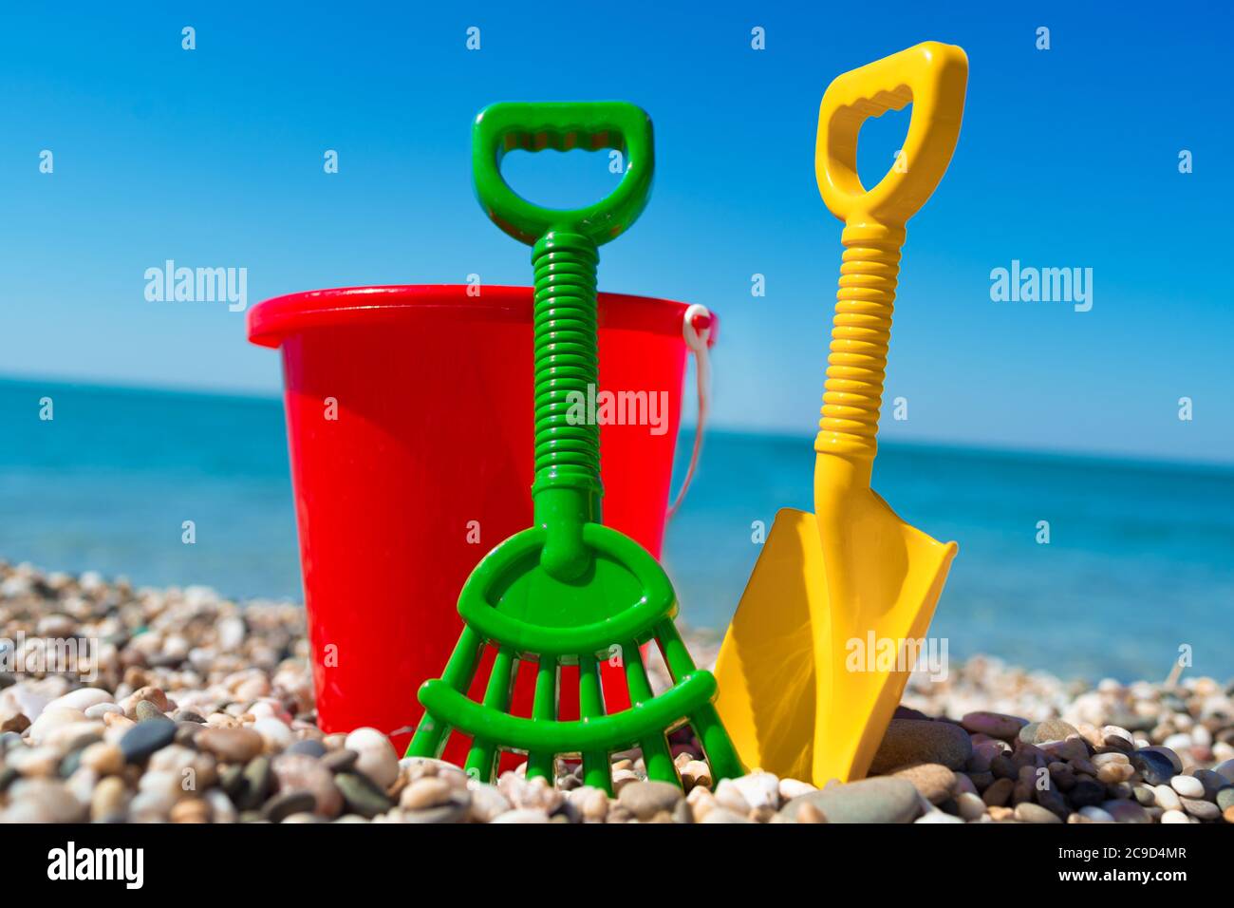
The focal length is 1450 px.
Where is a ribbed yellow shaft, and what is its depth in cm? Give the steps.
Pixel: (859, 342)
Edges: (844, 456), (876, 224)
Size in the image = √((876 - 844)² + (456 - 224)²) = 234 px
Real size ≈ 7.3 cm
Depth = focal length · real size / size in the image = 1450 · 7.3 / 234 = 45.2 cm
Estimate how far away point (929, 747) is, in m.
0.468
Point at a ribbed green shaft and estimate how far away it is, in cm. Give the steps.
Pixel: (567, 362)
Edges: (564, 234), (567, 485)
Size in the image = √((567 - 564)² + (485 - 234)²) = 251 px
Real size ≈ 8.0 cm
Depth = focal length · real size / size in the image = 1450 · 8.0 / 251 = 46.2 cm
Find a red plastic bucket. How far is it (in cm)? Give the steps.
Pixel: (437, 467)
Edges: (319, 719), (604, 293)
Size in the image = √((604 - 319)² + (719 - 293)²) = 513 px
Real size ≈ 17.6 cm
Depth = focal length · real size / size in the image = 1450 · 17.6 / 513 = 49.7 cm
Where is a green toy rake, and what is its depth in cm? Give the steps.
Pixel: (566, 541)
Edges: (560, 106), (590, 784)
Size in the image = √((590 - 560)² + (784 - 106)²) = 679 px
Real size ≈ 21.3 cm
Depth = focal length · real size / size in the image = 1450 · 21.3 / 679 = 45.5 cm
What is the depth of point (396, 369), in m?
0.488
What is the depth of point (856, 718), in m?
0.446
